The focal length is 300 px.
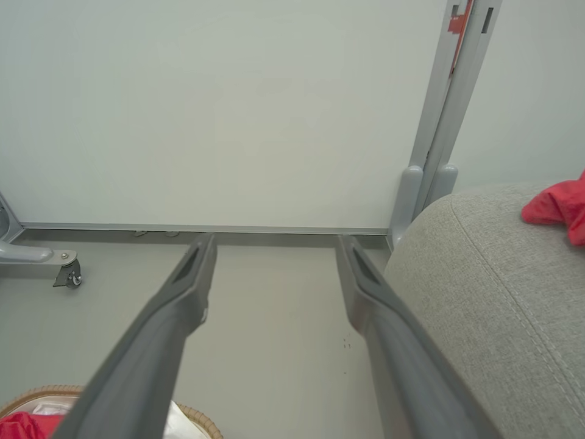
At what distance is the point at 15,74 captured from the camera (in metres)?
0.499

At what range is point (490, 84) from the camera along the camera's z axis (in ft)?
1.743

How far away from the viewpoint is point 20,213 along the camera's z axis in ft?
2.268

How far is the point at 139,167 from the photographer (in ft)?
2.024

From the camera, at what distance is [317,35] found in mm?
483

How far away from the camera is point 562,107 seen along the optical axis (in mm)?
549

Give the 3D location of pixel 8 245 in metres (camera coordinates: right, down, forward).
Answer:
(-0.640, 0.059, 0.606)

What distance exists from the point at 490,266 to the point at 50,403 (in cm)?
50.3

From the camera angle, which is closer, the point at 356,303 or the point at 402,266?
the point at 356,303

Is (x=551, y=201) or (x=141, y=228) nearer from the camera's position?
(x=551, y=201)

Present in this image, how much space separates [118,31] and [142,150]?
216 mm

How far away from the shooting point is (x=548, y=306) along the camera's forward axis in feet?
0.736

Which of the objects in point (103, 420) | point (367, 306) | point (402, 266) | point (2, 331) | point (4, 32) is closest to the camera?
point (103, 420)

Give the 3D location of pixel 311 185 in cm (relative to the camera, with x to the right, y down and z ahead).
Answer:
(4.0, -7.3, 64.1)

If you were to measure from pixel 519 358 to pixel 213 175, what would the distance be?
0.558 meters

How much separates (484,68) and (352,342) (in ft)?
1.711

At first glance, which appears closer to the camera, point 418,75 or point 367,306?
point 367,306

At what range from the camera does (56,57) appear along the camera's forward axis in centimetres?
48.6

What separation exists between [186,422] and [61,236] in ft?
2.415

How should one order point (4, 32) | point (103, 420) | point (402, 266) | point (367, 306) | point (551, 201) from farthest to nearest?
point (4, 32), point (402, 266), point (551, 201), point (367, 306), point (103, 420)

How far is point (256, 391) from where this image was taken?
48.3 centimetres

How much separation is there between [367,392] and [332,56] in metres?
0.550

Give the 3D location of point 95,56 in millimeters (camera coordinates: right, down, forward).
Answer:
(-346, -288, 488)
